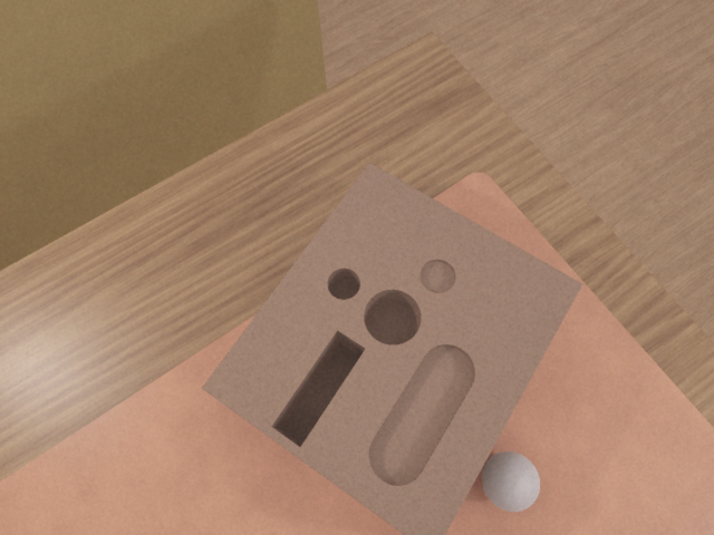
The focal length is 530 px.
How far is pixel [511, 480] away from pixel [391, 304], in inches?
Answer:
6
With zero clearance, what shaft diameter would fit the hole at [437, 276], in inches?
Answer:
1
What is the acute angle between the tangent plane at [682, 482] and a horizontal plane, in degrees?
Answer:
0
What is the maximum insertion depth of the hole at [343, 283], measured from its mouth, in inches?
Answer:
1
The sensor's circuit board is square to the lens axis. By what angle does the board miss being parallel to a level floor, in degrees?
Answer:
19
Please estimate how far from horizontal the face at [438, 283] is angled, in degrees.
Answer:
0
